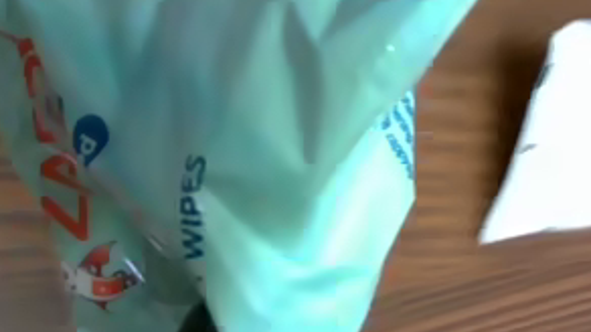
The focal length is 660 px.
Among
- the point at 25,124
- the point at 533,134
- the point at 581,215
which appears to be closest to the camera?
the point at 25,124

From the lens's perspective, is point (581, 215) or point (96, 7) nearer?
point (96, 7)

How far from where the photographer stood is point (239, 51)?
0.257 feet

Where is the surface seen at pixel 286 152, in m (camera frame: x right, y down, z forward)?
(-0.001, -0.002, 0.077)

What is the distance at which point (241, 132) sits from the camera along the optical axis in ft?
0.252

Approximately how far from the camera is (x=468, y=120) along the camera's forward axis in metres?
0.215

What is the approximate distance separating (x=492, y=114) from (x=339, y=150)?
15.4 cm

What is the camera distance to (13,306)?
6.13 inches

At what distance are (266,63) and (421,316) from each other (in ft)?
0.523

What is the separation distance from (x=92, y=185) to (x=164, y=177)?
2.0 cm

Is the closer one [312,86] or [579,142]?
[312,86]

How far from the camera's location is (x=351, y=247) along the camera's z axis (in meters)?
0.080

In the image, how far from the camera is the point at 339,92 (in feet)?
0.254

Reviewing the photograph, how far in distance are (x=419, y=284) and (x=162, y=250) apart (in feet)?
0.479

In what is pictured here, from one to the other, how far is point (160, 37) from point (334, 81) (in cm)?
2.4

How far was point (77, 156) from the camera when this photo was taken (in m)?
0.087

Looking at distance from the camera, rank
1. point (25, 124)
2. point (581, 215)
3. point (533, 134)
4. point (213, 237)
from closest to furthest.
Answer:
point (213, 237)
point (25, 124)
point (533, 134)
point (581, 215)

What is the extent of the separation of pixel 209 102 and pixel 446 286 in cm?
16.2

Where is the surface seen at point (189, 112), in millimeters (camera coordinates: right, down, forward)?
(-13, -7, 79)

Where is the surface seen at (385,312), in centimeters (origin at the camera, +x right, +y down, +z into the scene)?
(2.8, 4.5, 21.1)

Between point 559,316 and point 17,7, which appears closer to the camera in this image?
point 17,7

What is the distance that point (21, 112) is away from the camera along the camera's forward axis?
0.317 feet

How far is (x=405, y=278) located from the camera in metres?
0.213
